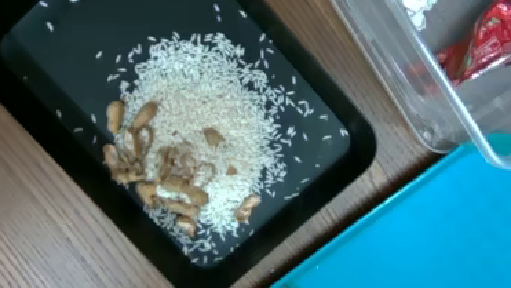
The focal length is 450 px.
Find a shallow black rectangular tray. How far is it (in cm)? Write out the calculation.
Position in the image: (15, 59)
Endpoints: (71, 175), (261, 1)
Size in pixels = √((261 - 71)² + (175 - 1)²) = 258 px
Actual size ≈ 19.6 cm
Depth = focal length × actual size / size in pixels = 450 × 19.6 / 258 = 34.2 cm
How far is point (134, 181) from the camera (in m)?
0.357
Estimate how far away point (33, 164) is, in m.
0.362
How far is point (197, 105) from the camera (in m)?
0.350
